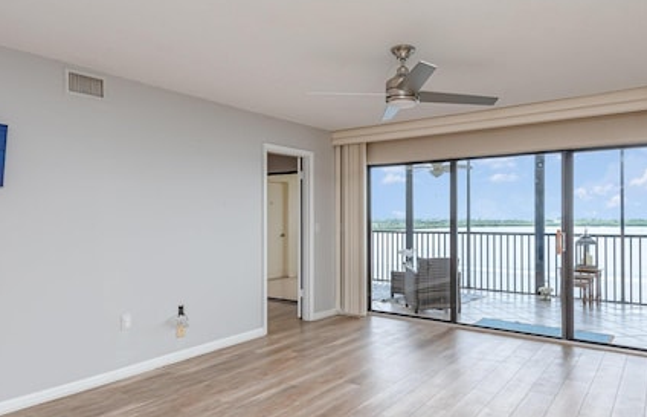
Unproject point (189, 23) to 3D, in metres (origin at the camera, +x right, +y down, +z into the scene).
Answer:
(-0.79, -1.10, 2.87)

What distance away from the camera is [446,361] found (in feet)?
13.3

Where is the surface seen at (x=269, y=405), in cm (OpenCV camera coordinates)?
(-37, 137, 321)

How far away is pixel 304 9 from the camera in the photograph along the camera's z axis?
2637mm

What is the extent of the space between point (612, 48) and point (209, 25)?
105 inches

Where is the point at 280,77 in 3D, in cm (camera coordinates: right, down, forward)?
(-34, -107, 386)

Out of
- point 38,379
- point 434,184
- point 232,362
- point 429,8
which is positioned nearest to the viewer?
point 429,8

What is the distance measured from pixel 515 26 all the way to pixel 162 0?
80.0 inches

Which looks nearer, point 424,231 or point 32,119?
point 32,119

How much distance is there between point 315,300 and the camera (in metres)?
5.90

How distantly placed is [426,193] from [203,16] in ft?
12.2

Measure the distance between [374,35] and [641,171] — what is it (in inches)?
123

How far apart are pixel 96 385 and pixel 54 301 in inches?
29.4

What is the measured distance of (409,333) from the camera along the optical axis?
5.08 meters

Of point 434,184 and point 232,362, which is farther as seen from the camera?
point 434,184

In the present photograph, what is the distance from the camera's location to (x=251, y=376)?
3807mm

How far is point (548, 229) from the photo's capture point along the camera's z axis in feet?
15.7

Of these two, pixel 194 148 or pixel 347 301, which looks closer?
pixel 194 148

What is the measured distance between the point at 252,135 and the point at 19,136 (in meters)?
2.20

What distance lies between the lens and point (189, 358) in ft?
14.2

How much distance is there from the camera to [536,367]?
3813mm

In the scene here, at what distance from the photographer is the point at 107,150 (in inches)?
152

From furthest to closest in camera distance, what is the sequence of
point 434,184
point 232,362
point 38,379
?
1. point 434,184
2. point 232,362
3. point 38,379
